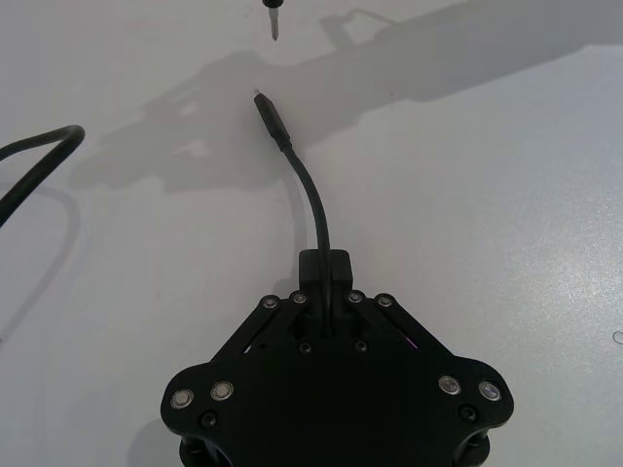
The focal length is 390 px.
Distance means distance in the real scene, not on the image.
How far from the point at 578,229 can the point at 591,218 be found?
12 mm

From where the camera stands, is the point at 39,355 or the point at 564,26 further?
the point at 564,26

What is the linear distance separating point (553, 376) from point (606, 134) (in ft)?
0.550

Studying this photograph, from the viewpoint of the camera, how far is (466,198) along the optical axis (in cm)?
22.1

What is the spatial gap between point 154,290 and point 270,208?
0.247ft

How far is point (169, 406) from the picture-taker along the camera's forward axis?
10.2cm

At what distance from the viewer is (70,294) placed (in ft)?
0.628

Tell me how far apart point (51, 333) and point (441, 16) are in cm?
33.6

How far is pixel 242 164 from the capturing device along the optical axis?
236 mm

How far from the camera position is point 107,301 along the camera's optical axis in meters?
0.190

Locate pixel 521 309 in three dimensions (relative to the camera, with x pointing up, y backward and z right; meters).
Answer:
(-0.040, -0.185, 0.101)

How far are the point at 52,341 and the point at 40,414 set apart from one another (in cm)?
3.2

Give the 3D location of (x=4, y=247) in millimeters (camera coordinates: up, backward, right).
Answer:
(-11, -204, -166)

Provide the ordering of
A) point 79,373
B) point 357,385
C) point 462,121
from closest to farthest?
point 357,385 < point 79,373 < point 462,121

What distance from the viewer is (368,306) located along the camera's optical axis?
14.6 centimetres

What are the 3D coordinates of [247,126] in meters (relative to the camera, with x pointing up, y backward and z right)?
(0.066, -0.250, -0.043)

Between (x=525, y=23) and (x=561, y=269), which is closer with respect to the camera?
(x=561, y=269)

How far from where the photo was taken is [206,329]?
0.181 m

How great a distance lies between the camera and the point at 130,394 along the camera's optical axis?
166 mm

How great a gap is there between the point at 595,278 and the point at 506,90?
138 millimetres

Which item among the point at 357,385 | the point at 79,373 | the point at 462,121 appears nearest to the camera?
the point at 357,385

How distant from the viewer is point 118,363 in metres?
0.173

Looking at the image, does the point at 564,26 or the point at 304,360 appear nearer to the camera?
the point at 304,360
